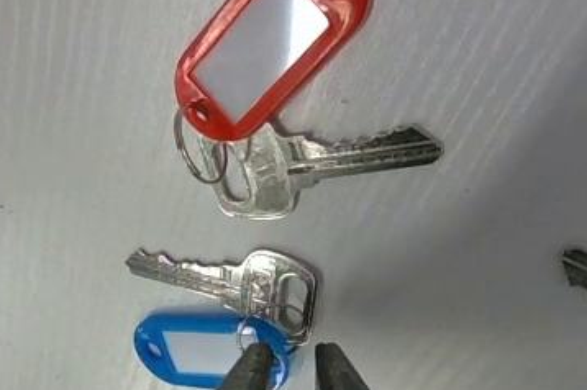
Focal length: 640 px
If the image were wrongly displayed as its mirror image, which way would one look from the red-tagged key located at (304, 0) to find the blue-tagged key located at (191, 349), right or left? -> right
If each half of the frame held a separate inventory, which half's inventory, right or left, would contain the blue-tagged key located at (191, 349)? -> left
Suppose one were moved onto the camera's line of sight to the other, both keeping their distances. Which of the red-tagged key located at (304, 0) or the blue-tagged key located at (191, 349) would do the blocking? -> the red-tagged key
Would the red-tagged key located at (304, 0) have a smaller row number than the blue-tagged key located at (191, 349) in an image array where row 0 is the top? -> yes
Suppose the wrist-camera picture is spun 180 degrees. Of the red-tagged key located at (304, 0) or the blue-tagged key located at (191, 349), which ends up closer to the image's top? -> the blue-tagged key
